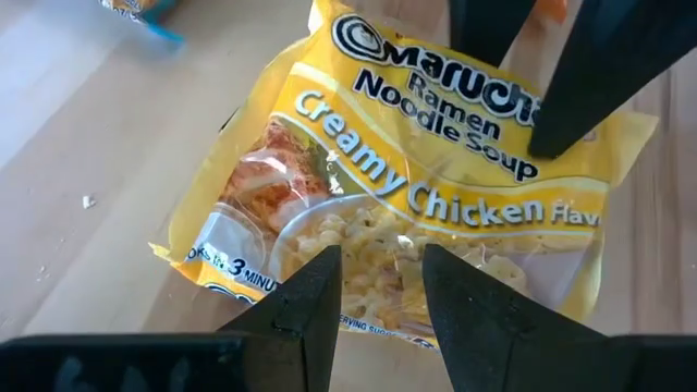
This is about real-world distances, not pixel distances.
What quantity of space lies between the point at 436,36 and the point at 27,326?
8.09 inches

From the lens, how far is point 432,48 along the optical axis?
0.412ft

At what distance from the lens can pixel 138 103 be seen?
0.145 metres

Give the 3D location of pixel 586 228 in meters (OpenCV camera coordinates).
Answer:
(0.075, 0.009, 0.111)

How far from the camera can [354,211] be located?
0.342ft

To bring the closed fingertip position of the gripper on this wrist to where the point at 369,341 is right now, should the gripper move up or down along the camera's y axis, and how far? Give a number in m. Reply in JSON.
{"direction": "down", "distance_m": 0.031}

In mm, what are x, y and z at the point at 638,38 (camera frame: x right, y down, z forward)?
(74, -41, 89)

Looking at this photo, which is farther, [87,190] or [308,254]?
[87,190]

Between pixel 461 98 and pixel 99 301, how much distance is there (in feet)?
0.459

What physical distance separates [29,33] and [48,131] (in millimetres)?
52

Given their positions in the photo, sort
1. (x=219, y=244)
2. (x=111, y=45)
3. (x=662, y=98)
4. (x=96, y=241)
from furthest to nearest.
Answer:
1. (x=662, y=98)
2. (x=111, y=45)
3. (x=96, y=241)
4. (x=219, y=244)

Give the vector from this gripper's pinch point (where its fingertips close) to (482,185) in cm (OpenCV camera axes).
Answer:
(3.1, -2.3, 0.1)

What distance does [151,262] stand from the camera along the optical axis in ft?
0.404

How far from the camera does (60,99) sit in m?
0.142

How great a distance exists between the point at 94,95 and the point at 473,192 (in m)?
0.154

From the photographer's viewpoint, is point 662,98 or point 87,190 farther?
point 662,98

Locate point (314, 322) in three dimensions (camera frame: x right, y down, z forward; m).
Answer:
(-0.007, 0.023, 0.067)

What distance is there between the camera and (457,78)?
12.3 cm

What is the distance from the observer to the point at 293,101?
0.110 metres

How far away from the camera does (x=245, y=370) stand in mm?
37

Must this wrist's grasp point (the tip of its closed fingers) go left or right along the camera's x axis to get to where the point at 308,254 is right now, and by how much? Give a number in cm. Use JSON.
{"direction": "left", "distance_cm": 2.3}

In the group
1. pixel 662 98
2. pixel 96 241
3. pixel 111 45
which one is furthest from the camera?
pixel 662 98

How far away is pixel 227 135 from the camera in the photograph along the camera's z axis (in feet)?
0.368

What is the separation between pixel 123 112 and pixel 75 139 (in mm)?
20

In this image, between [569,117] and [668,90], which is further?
[668,90]

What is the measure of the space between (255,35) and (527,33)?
5.70 inches

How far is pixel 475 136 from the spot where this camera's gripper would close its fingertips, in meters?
0.051
